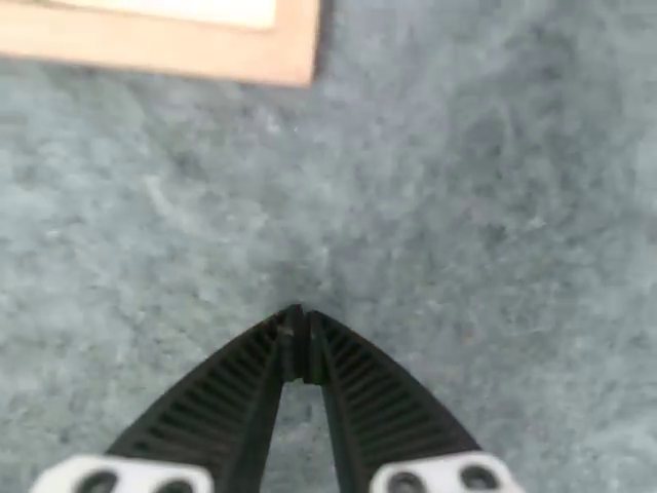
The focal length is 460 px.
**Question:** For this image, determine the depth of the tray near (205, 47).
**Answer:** ~9.9 cm

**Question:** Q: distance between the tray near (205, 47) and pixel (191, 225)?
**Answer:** ~4.1 cm

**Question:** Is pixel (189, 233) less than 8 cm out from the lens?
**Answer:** no

